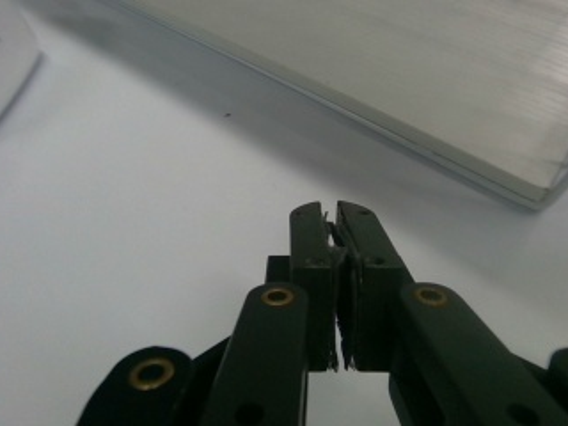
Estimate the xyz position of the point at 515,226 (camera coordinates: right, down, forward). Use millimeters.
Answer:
(104, 6, 169)

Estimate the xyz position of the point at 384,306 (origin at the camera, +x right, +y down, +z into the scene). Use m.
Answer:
(0.020, 0.018, 0.076)

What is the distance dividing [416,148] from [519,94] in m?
0.059

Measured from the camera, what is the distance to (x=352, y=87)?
20.2 centimetres

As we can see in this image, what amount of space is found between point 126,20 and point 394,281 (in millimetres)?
289

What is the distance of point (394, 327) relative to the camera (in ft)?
0.234

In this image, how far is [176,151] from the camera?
8.35 inches

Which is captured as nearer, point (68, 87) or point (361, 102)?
point (361, 102)

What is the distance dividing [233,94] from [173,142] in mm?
47

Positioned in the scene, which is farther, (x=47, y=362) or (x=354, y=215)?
(x=47, y=362)

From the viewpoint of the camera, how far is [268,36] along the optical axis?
0.758 ft

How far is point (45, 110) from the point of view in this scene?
0.239 metres

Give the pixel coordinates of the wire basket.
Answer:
[416, 87]

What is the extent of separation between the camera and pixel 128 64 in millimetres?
255

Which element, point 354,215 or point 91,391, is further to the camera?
point 91,391

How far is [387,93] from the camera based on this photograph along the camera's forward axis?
198 mm

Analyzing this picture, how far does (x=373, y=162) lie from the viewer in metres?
0.195

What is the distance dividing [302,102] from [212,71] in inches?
2.55
